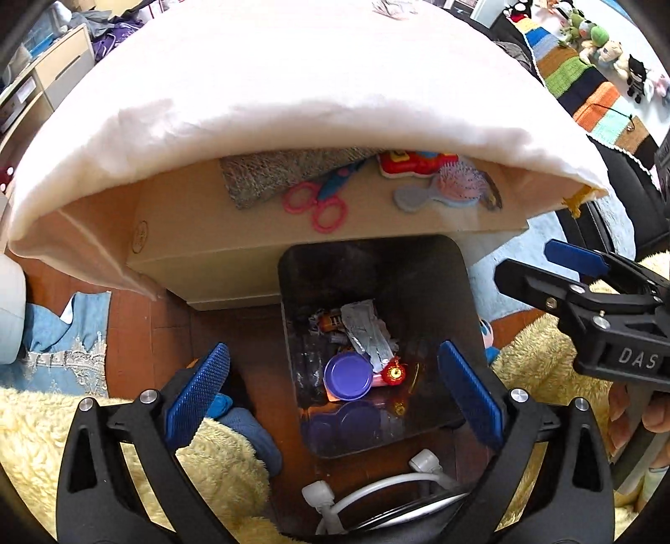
direct distance the surface at 487,126–the surface at 507,378 (centimetres): 30
measured distance the surface at 264,402 to the surface at 215,136 (centimetres): 41
viewer distance to the surface at 507,378 (centimetres): 26
the surface at 409,293 depth (from camera) (centimetres): 36
the surface at 387,483 distance to camera (centimetres): 29
distance from camera to the surface at 215,136 (centimetres): 9
distance between the surface at 240,419 and the surface at 409,293 (centimetres): 31
